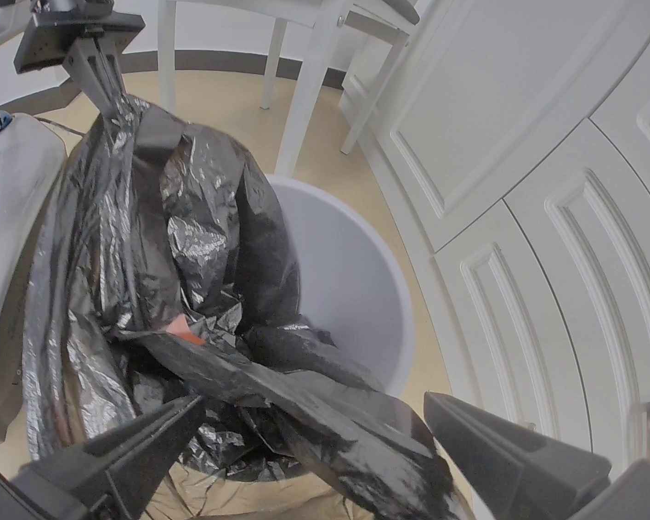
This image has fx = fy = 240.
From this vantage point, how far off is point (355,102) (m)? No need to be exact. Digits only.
0.76
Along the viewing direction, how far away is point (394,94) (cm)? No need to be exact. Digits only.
56
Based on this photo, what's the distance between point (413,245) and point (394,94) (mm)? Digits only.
408
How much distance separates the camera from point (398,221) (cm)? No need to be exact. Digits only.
60
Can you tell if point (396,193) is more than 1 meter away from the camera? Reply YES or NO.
NO
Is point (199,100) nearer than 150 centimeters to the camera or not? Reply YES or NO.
YES
